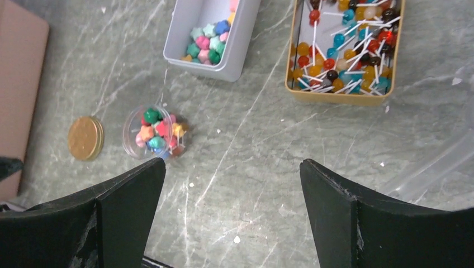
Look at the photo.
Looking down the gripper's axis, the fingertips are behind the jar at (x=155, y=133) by 155 millimetres.
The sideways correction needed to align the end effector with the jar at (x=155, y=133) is 125 millimetres to the left.
